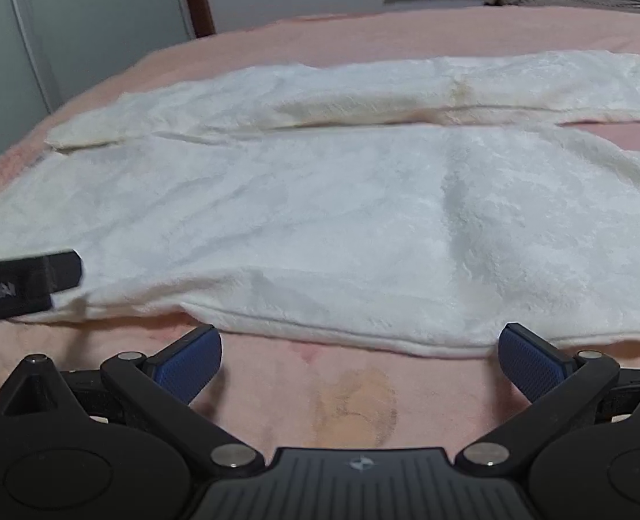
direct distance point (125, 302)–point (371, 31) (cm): 53
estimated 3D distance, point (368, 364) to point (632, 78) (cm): 34
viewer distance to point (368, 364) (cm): 16
